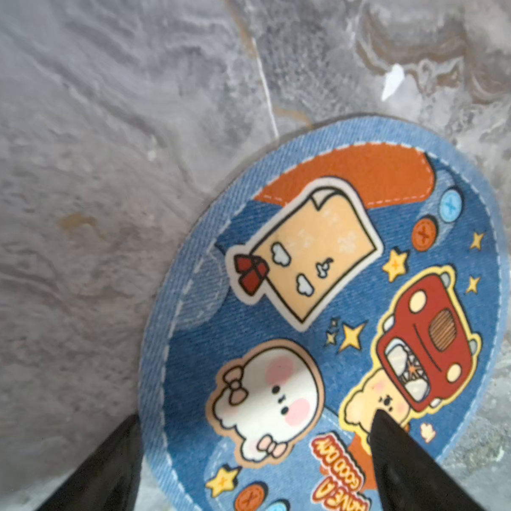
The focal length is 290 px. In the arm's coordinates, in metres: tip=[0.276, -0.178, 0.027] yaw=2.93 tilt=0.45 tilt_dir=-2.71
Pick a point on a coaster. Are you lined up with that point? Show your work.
Coaster: pixel (331, 304)
Spot straight below the gripper: (247, 401)
Gap right in the picture ~ 0.033 m
Gap up in the picture ~ 0.031 m
Picture right, in the arm's axes = (cos(yaw), sin(yaw)) = (cos(2.93), sin(2.93)) = (-0.978, 0.210)
Picture up, in the arm's axes = (-sin(yaw), cos(yaw)) = (-0.210, -0.978)
Move = gap right * picture right + gap up * picture up = 0.033 * (-0.978, 0.210) + 0.031 * (-0.210, -0.978) = (-0.039, -0.023) m
New position = tip + move = (0.276, -0.178) + (-0.039, -0.023) = (0.237, -0.201) m
Distance to move = sqrt((-0.039)**2 + (-0.023)**2) = 0.045 m
Lined up (within 0.02 m)? 0.045 >= 0.02, so no
